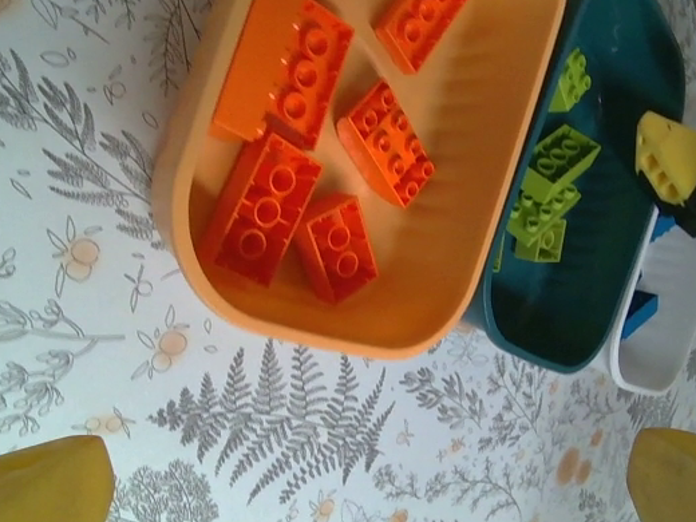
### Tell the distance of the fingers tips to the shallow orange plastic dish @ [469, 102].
24.6 cm

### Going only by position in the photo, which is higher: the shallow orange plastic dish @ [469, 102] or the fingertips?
the shallow orange plastic dish @ [469, 102]

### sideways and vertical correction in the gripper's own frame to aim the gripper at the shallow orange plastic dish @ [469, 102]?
right 6.0 cm and up 2.6 cm

